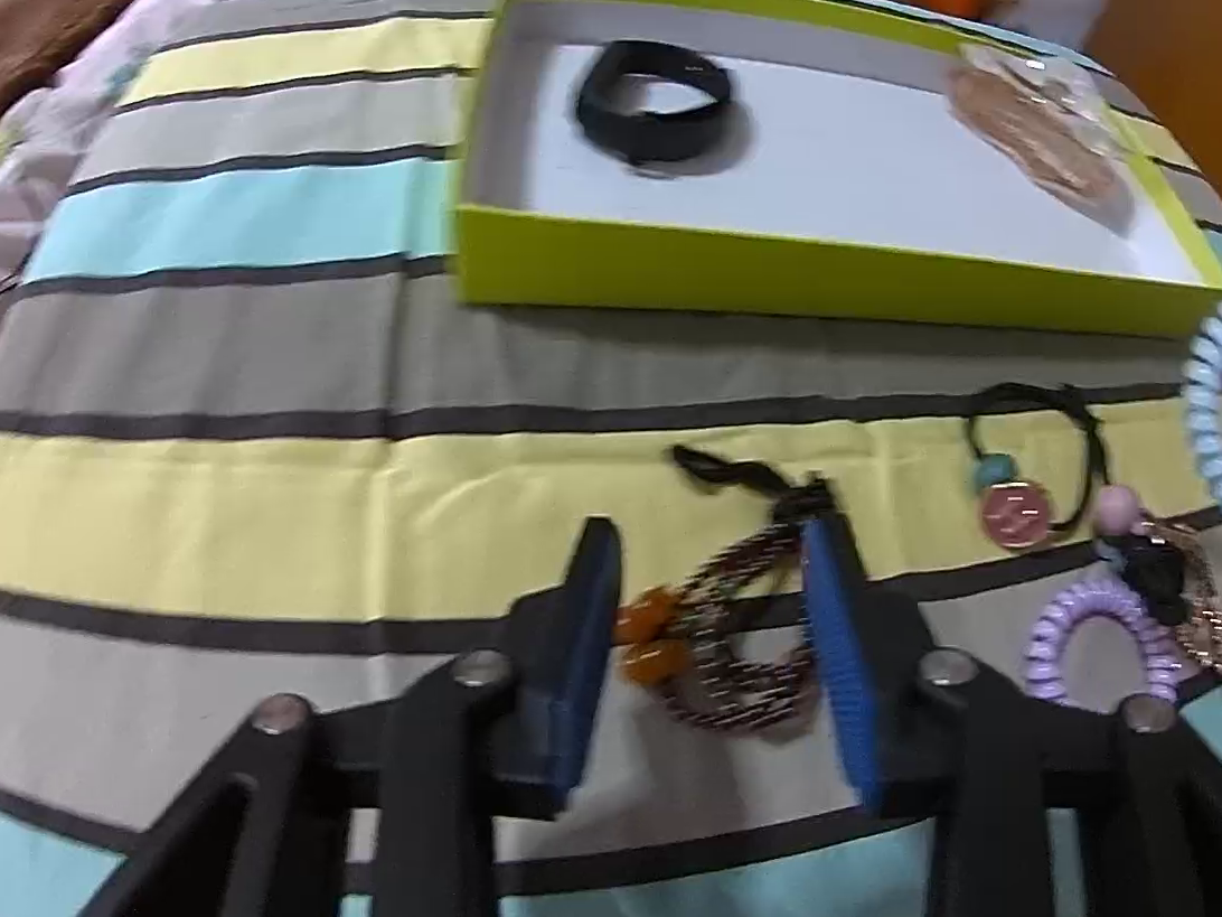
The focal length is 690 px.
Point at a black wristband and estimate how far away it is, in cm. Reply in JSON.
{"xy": [642, 136], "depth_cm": 20.8}
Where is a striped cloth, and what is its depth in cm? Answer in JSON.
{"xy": [245, 459], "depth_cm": 13.7}
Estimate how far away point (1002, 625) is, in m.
0.153
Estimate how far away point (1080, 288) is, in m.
0.196
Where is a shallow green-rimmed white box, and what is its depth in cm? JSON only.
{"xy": [842, 196], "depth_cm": 23.3}
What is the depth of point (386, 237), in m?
0.184
